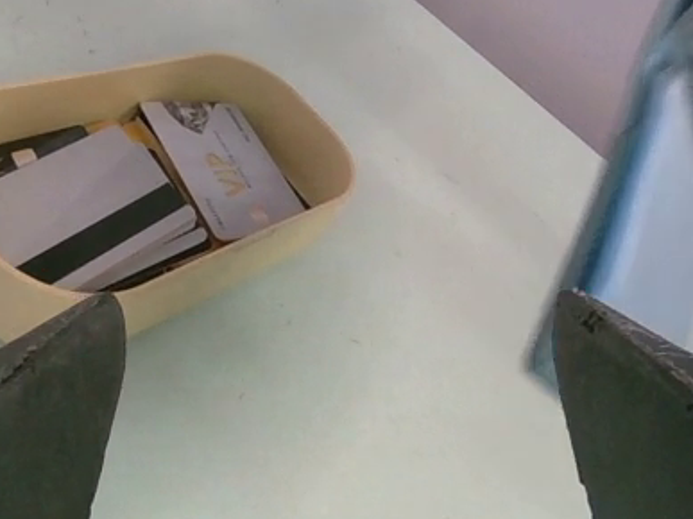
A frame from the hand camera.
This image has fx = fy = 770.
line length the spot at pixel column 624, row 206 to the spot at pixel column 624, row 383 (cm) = 6.4
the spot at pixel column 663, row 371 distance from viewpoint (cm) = 10.1
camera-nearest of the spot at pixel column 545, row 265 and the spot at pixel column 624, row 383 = spot at pixel column 624, row 383
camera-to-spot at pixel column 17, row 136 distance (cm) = 30.7
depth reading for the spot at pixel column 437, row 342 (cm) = 38.9
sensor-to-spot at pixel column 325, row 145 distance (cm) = 37.8
